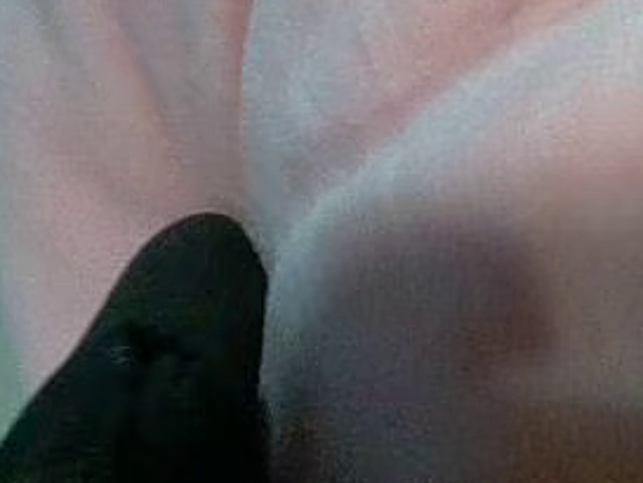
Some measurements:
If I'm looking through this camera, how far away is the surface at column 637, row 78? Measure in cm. 6.1 cm
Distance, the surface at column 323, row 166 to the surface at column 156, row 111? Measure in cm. 4.3 cm
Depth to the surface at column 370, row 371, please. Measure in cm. 6.8 cm
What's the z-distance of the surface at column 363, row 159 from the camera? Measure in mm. 69 mm
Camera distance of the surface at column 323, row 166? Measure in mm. 71 mm
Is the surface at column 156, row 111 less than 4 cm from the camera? Nope
